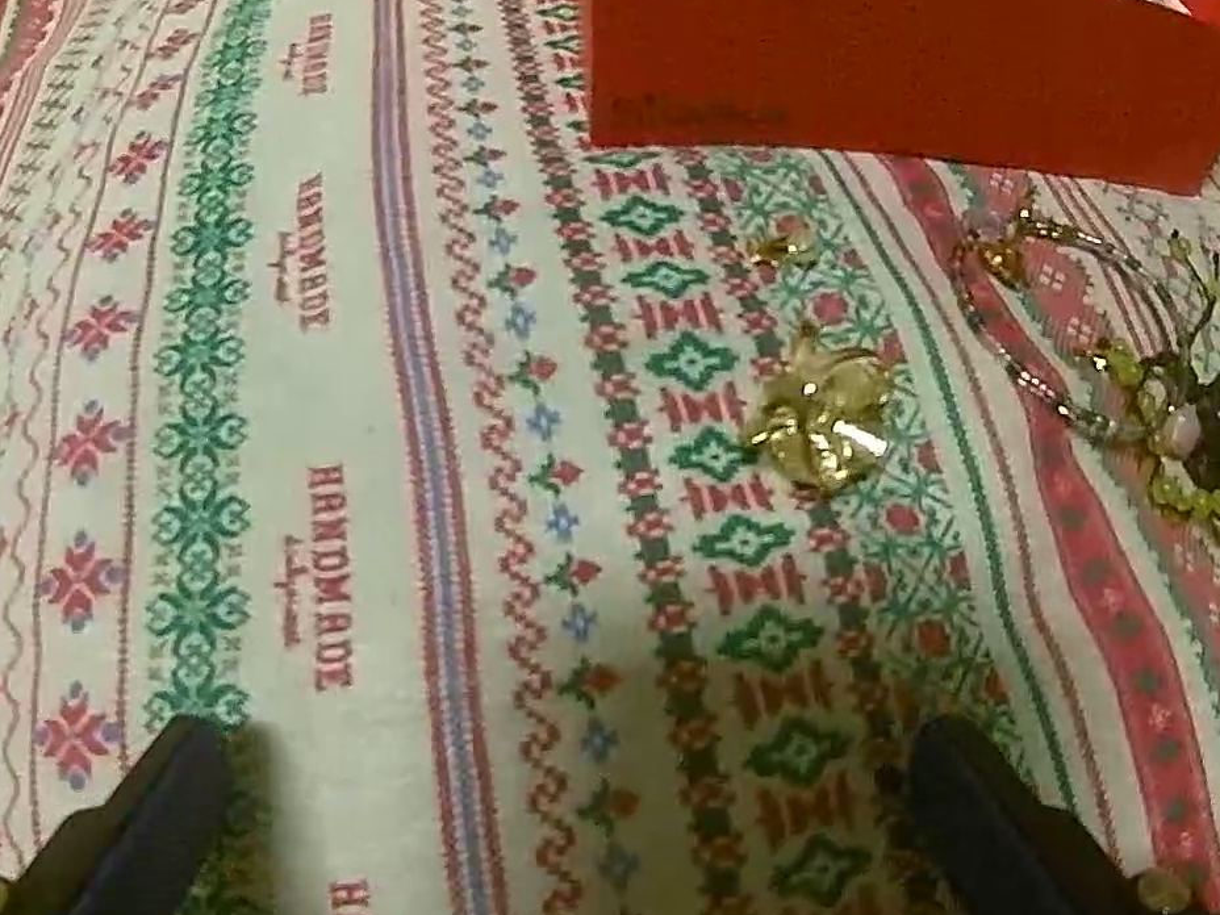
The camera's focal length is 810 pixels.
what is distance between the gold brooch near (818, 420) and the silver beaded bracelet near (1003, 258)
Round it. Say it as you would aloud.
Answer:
Three inches.
